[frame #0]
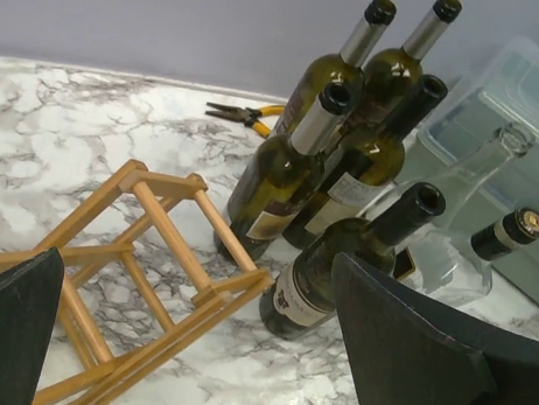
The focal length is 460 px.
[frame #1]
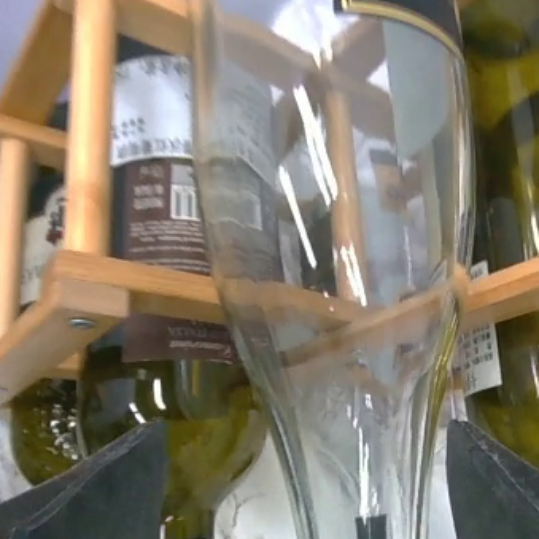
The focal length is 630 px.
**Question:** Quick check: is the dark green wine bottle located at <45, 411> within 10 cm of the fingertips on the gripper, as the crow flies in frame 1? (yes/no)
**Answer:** No

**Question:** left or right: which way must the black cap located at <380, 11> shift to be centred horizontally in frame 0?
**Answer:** left

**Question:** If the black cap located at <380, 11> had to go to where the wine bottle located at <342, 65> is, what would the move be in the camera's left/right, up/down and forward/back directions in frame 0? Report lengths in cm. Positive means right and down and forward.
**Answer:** [-2.2, +3.5, +6.1]

